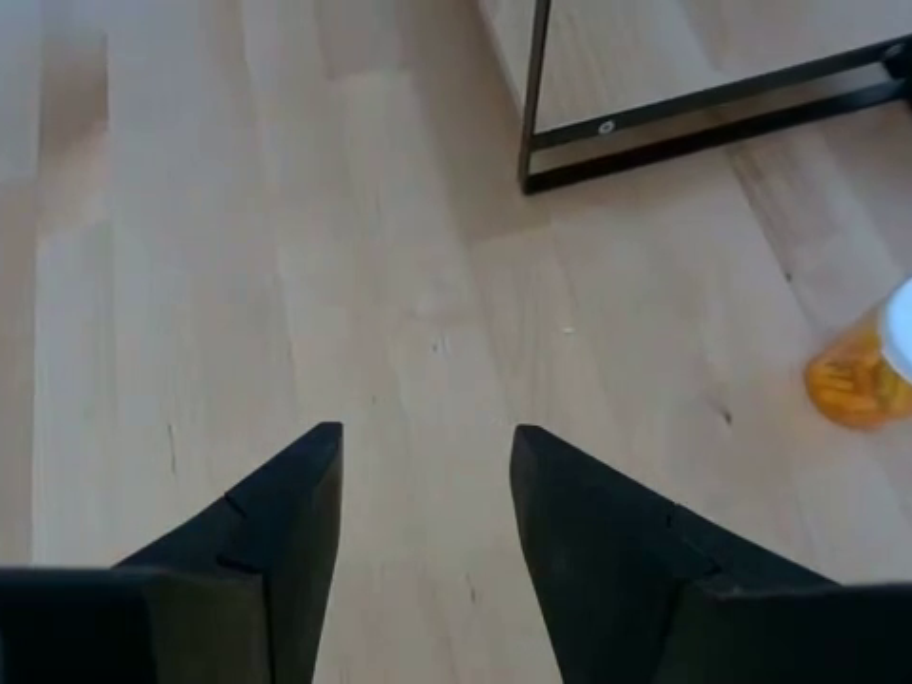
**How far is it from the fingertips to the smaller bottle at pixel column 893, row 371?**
About 20.2cm

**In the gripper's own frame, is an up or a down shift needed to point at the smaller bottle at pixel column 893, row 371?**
Down

